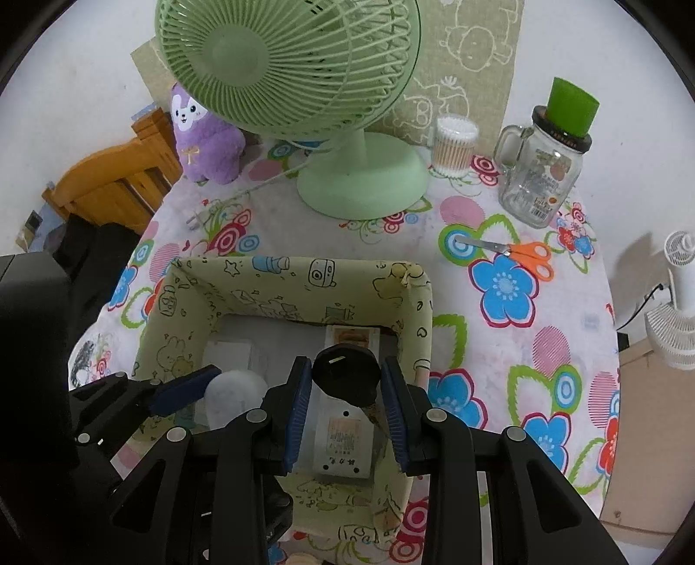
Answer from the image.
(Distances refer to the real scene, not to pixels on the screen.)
the point at x=329, y=162 → the point at x=313, y=396 length:
10.7 inches.
the point at x=509, y=227 distance from viewpoint:
10.8 inches.
distance between the point at x=269, y=225 and the point at x=507, y=111:
14.6 inches.
the point at x=507, y=111 camera range:
10.1 inches.
camera-to-point at x=410, y=94 distance:
11.2 inches.
the point at x=313, y=396 z-depth:
7.9 inches.
camera-nearest of the point at x=235, y=368 and the point at x=329, y=162:
The point at x=235, y=368.
the point at x=269, y=225 observed depth:
12.3 inches.
